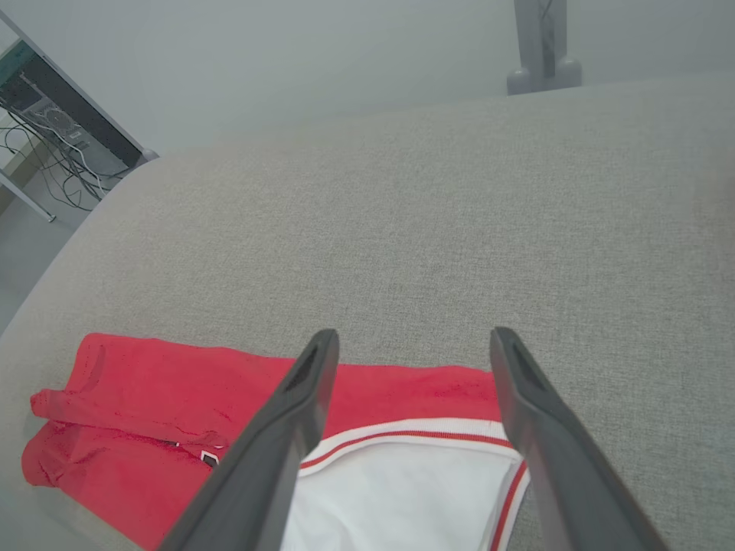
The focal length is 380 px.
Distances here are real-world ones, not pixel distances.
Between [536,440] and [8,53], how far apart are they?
162.6 centimetres

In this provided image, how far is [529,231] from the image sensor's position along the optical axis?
0.843 feet

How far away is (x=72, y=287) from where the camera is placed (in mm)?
503

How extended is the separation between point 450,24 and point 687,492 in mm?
646

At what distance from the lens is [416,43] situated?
2.037 ft

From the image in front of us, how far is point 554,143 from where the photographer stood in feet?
0.992

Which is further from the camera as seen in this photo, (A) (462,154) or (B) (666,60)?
(B) (666,60)

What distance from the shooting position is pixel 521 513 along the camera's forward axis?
17.5 cm

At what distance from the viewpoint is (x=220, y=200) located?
45.8 centimetres

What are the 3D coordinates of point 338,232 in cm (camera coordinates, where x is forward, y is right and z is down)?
(33.6, -2.5, -3.7)

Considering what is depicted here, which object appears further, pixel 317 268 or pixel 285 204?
pixel 285 204

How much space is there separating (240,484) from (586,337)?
0.203 metres

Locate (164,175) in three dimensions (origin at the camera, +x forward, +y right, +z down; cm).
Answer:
(59.3, -29.4, -14.4)

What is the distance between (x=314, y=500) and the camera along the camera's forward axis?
0.701 feet

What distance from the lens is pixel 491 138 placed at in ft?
1.107

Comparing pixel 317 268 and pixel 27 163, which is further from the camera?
pixel 27 163

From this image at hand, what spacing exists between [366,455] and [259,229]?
0.252 meters
